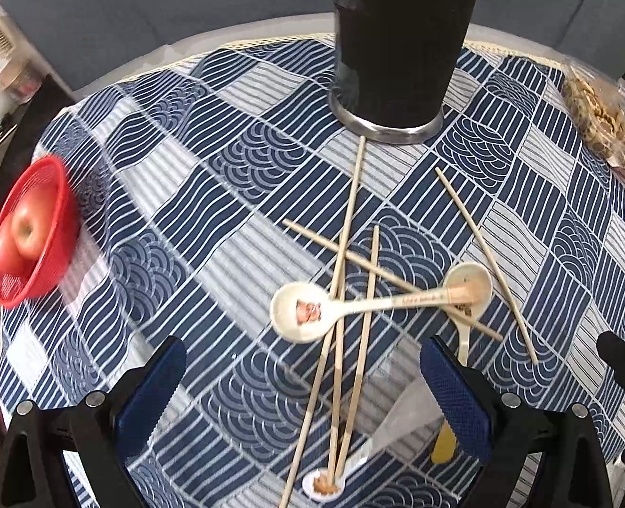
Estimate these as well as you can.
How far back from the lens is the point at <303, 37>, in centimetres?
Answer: 30.6 cm.
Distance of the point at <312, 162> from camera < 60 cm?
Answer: Yes.
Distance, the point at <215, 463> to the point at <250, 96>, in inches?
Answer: 14.1 in.
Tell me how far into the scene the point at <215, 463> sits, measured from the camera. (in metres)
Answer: 0.182 m.
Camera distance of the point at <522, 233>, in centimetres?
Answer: 21.7 cm.
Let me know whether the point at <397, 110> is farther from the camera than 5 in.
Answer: Yes.
